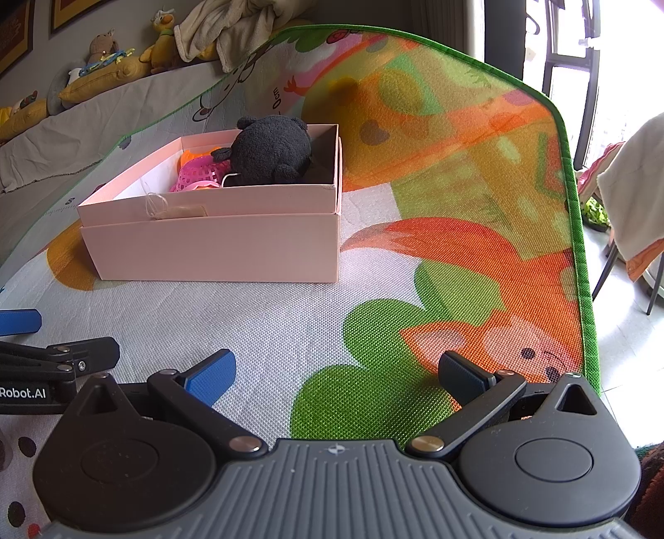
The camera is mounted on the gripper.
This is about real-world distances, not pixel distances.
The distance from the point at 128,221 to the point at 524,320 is 10.2 inches.
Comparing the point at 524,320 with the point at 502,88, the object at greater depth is the point at 502,88.
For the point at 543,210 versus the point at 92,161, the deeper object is the point at 92,161.
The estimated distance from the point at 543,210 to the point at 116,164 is 34.0 inches.
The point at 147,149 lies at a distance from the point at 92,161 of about 24.3 inches.
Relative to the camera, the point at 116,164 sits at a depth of 23.7 inches.
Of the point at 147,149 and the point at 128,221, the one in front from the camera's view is the point at 128,221.
